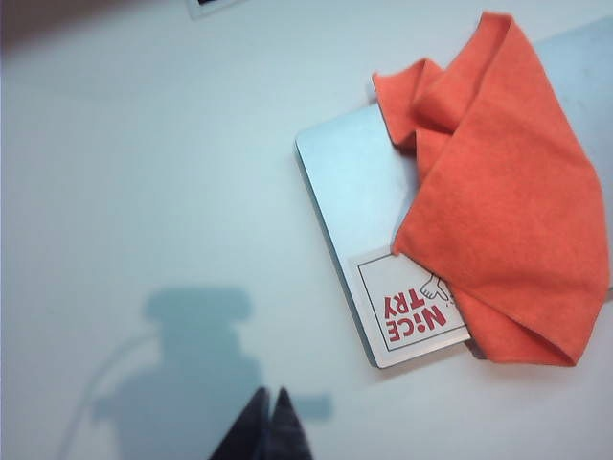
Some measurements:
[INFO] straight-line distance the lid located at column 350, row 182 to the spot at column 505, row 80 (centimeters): 15.7
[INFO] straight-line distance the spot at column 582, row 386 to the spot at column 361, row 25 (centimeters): 39.5
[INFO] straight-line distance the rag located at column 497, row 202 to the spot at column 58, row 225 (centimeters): 41.5
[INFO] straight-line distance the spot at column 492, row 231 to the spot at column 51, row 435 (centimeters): 42.5
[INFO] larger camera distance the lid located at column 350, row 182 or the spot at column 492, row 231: lid located at column 350, row 182
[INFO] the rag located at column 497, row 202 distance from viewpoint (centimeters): 34.2
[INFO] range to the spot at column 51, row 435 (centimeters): 39.6
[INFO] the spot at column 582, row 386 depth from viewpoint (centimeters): 35.8
